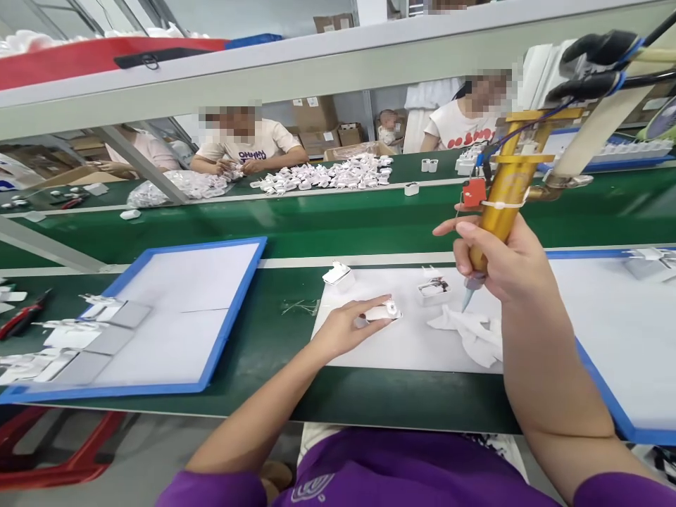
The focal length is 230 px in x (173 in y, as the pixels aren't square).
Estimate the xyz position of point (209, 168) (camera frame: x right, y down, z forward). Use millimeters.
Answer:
(-566, -502, 1095)

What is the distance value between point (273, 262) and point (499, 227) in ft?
1.672

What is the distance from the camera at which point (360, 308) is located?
1.091 feet

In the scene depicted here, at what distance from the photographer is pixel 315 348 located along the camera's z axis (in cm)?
30.9

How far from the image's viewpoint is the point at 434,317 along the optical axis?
38.6 centimetres

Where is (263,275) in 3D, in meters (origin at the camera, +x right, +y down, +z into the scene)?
(-0.175, 0.071, 0.573)

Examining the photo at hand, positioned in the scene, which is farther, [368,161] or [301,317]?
[368,161]

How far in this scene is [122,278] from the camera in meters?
0.654

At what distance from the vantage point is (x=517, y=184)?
15.6 cm

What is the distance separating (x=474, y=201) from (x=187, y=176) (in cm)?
126.5

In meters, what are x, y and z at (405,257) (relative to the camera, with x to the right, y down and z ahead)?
(0.161, 0.012, 0.525)

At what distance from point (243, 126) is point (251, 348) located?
1104 mm

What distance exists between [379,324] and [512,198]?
266 millimetres

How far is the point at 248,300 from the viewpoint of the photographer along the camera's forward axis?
0.535m

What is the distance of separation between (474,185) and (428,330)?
12.49 inches

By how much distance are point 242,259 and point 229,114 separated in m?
0.837

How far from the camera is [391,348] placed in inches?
14.12

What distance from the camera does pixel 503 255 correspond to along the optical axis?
0.556ft

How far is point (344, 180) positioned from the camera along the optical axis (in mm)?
860

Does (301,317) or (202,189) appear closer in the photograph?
(301,317)
